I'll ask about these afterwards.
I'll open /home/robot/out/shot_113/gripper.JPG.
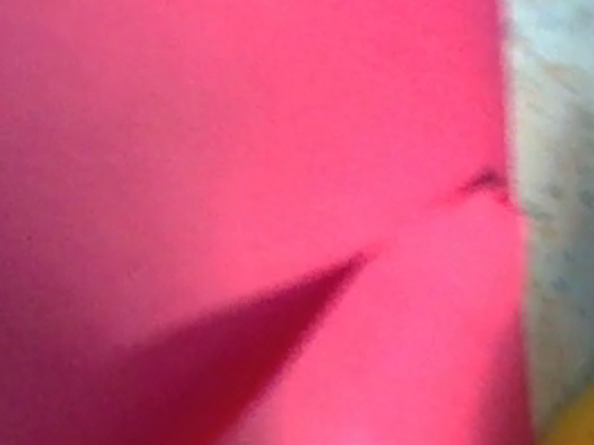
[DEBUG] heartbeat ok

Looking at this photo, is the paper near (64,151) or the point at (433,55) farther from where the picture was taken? The point at (433,55) is the farther one.
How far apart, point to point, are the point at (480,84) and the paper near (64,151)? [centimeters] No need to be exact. My estimate is 6 centimetres.
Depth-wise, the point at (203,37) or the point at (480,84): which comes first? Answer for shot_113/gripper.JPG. the point at (203,37)
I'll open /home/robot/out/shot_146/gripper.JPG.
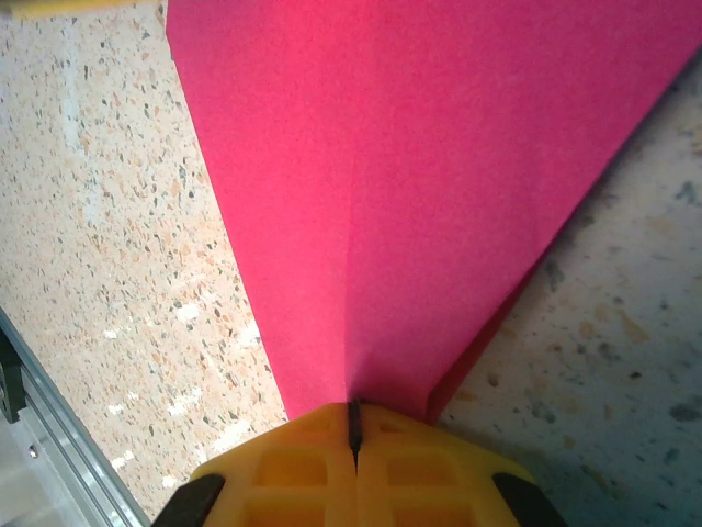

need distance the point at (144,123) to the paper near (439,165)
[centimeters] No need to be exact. It's about 9 centimetres.
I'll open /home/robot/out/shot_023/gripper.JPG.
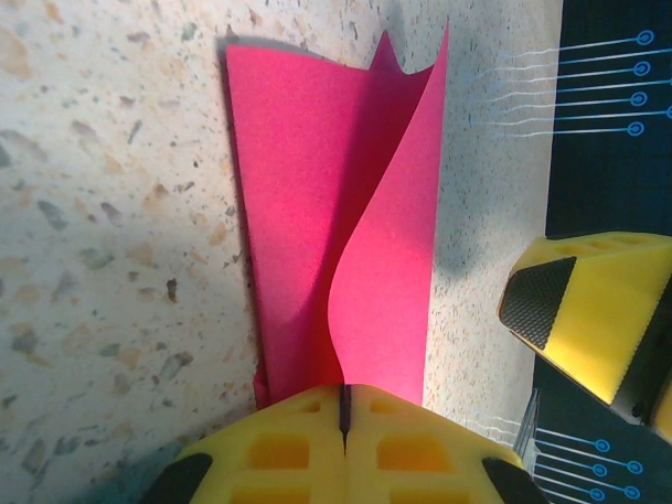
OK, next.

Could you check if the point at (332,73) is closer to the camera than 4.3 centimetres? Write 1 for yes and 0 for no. 0
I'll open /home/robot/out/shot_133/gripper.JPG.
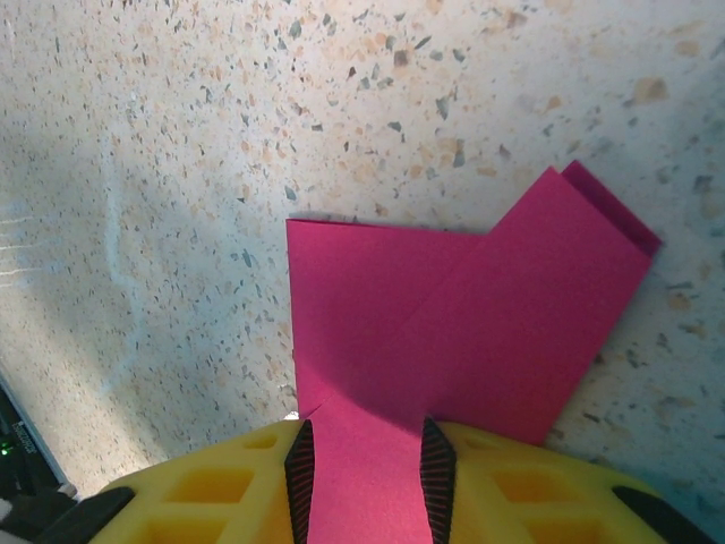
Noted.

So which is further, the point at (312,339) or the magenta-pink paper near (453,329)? The point at (312,339) lies farther out.
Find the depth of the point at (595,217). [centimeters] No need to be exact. It's roughly 6 centimetres from the lens.
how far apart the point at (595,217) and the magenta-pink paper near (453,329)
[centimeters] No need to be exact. That's roughly 3 centimetres.
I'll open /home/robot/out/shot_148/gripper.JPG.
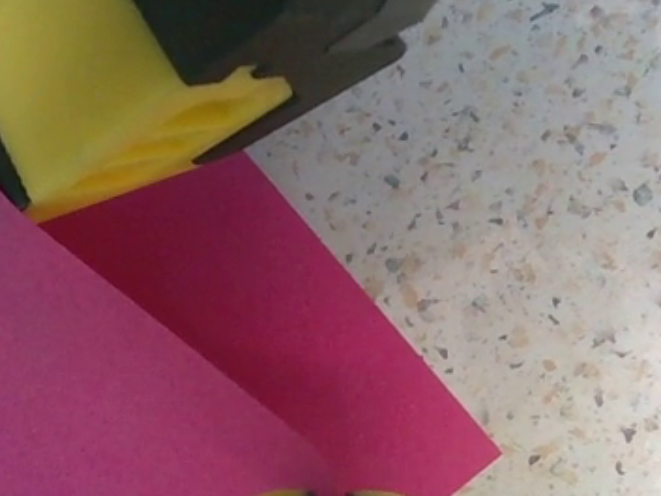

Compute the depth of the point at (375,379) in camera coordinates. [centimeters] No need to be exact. Approximately 14 centimetres.
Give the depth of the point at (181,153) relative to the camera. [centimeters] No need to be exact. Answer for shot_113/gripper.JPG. Close to 9 centimetres.
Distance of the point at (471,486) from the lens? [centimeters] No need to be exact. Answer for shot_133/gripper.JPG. I'd estimate 6 centimetres.
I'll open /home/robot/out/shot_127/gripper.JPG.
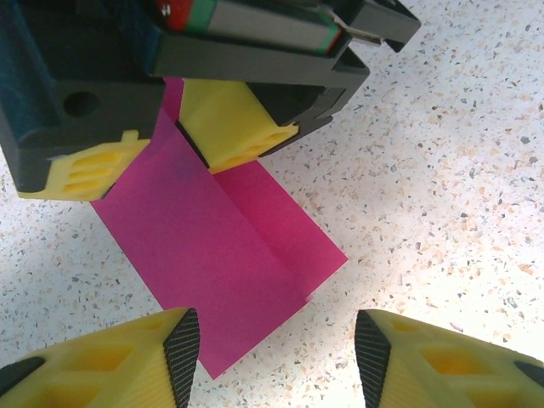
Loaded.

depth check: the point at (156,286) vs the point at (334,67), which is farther I'd go with the point at (156,286).
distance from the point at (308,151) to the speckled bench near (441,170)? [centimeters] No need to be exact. It comes to 7 centimetres.
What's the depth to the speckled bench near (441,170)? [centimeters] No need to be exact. Looks like 16 centimetres.
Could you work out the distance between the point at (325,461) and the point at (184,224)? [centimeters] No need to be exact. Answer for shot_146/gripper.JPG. They're about 8 centimetres apart.
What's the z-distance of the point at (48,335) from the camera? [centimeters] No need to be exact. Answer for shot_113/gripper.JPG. Its depth is about 8 centimetres.
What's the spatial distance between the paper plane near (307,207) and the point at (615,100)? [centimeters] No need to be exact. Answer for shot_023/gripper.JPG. They're about 62 centimetres apart.
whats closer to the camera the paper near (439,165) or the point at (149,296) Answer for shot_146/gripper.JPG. That would be the paper near (439,165).
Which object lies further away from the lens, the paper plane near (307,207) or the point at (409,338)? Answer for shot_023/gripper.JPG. It's the point at (409,338).
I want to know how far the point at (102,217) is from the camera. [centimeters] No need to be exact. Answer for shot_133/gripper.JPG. Roughly 18 centimetres.
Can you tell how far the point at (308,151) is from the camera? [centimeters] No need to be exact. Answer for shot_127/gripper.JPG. The point at (308,151) sits about 18 centimetres away.
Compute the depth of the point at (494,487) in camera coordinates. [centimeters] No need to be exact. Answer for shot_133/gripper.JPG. 6 centimetres or so.
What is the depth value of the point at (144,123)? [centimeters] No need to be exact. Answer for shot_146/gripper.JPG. Looks like 12 centimetres.
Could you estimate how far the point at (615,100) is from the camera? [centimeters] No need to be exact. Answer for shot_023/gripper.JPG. 55 centimetres or so.
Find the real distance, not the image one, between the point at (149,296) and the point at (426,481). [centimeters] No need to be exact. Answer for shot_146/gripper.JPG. My estimate is 11 centimetres.
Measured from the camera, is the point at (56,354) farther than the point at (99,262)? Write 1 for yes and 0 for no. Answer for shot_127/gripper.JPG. 0
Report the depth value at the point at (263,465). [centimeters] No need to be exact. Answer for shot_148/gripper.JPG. Roughly 14 centimetres from the viewpoint.
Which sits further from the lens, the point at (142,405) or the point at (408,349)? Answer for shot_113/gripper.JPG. The point at (408,349) sits farther back.
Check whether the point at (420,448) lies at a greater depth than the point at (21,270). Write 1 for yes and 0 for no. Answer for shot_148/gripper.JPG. 0
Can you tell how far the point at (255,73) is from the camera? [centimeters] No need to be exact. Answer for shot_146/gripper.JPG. 9 centimetres.
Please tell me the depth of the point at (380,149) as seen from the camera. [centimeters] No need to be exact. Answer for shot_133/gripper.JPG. Its depth is about 9 centimetres.
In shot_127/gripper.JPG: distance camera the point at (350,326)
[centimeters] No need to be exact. Depth: 16 centimetres.
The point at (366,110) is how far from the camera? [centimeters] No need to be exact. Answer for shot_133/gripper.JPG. It's 9 centimetres away.
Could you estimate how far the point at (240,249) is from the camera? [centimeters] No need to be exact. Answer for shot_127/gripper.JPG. The depth is 18 centimetres.
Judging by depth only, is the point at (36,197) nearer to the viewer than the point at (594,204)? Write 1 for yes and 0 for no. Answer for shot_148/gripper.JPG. 1
